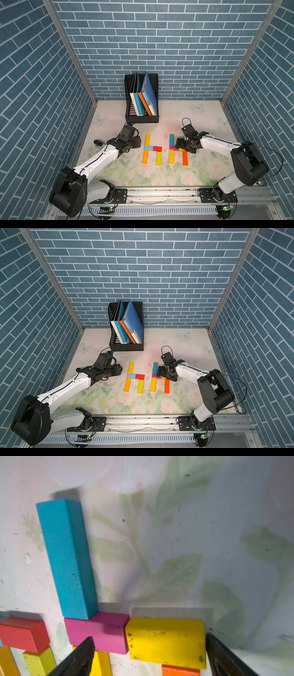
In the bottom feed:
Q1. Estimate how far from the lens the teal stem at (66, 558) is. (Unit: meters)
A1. 0.098

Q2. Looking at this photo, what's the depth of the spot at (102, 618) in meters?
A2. 0.109

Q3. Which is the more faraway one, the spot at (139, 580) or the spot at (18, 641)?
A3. spot at (18, 641)

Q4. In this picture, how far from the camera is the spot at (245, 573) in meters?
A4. 0.081

